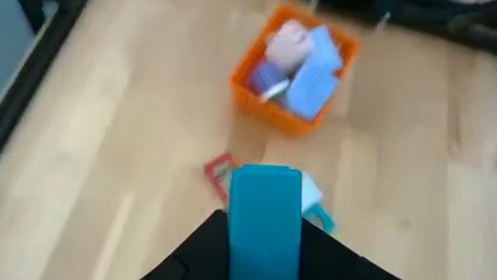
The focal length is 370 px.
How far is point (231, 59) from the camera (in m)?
0.498
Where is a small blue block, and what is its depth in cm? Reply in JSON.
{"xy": [265, 192], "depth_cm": 8.4}
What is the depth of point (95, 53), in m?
0.477
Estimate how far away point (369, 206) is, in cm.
43.4
